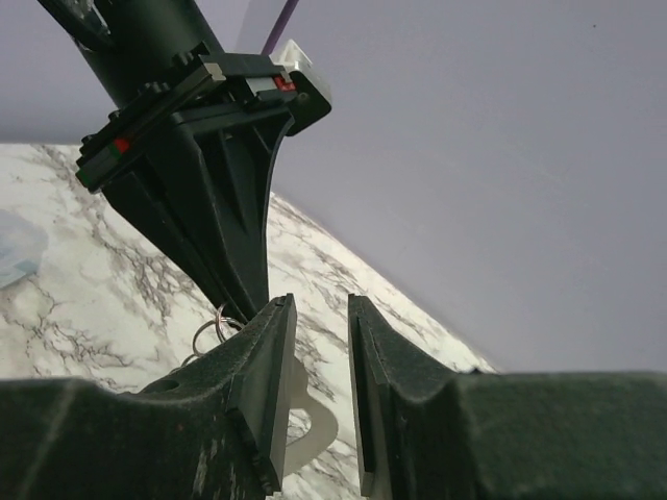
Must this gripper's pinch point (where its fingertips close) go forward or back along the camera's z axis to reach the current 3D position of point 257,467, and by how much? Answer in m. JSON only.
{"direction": "back", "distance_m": 0.064}

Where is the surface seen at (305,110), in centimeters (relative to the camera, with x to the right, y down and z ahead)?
(-2.0, -9.3, 26.8)

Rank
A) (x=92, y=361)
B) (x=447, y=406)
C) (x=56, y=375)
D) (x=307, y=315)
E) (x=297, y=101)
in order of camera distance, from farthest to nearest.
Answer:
1. (x=307, y=315)
2. (x=92, y=361)
3. (x=56, y=375)
4. (x=297, y=101)
5. (x=447, y=406)

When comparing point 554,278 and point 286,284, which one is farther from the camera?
point 554,278

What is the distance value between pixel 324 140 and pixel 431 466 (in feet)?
2.567

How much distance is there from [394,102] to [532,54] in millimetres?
219

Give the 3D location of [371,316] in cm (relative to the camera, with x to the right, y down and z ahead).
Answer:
(1.0, 1.8, 11.8)

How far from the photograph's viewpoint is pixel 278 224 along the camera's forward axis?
2.429ft

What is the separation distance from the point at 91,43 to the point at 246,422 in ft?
0.560

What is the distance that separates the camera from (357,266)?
0.758 m

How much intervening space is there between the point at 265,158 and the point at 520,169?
53.6cm

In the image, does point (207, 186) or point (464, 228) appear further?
point (464, 228)

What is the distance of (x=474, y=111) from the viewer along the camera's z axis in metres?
0.642

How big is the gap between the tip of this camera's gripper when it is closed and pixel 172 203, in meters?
0.072

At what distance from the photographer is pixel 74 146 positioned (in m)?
0.625

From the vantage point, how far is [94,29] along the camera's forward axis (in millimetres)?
163

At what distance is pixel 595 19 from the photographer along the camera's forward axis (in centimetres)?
54.2

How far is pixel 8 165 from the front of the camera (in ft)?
1.699

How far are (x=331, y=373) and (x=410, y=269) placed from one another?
316 millimetres

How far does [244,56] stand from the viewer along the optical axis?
0.185 metres

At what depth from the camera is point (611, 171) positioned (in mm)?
570

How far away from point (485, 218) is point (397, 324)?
0.740ft

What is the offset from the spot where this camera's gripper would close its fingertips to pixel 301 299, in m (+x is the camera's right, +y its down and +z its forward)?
(-0.044, 0.047, 0.438)

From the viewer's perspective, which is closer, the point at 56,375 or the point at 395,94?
the point at 56,375

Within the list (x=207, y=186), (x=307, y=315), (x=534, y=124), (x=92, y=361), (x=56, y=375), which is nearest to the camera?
(x=207, y=186)

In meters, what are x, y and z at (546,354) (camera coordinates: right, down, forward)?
(0.345, 0.167, 0.666)

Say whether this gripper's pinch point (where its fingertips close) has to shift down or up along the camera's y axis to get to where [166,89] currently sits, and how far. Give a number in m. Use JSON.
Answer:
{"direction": "up", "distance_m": 0.079}
